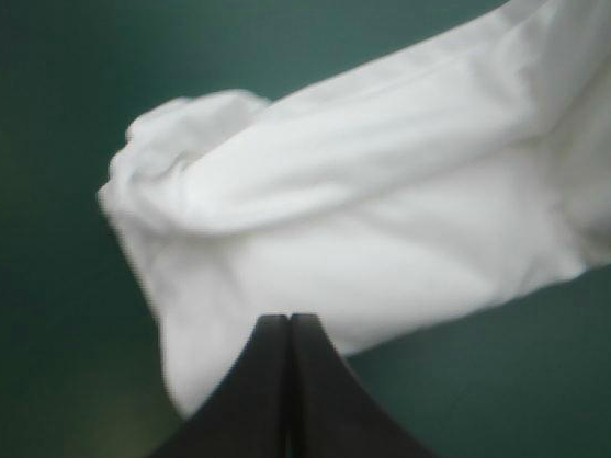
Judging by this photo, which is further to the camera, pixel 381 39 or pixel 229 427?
pixel 381 39

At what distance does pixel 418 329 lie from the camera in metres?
0.29

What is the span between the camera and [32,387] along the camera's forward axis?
304mm

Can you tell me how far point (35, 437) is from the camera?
0.30 metres

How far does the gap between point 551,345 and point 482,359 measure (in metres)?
0.04

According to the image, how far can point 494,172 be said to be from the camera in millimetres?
296

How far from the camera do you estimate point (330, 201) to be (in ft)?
0.96

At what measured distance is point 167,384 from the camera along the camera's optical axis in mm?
295

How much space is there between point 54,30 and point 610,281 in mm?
342

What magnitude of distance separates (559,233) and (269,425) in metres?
0.26

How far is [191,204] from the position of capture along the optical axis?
291 mm

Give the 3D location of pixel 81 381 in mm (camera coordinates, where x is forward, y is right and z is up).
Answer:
(302, -124, -85)

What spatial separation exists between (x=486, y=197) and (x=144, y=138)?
0.629ft

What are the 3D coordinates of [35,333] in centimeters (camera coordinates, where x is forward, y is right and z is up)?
(30.5, -15.2, -5.9)

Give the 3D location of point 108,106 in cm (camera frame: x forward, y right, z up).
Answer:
(31.2, -11.5, 7.1)

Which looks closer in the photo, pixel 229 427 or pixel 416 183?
pixel 229 427

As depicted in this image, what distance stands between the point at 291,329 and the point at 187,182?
204 mm

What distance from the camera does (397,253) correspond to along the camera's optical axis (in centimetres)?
29.0

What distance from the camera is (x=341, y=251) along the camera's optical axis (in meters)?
0.29

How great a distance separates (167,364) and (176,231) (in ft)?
0.23
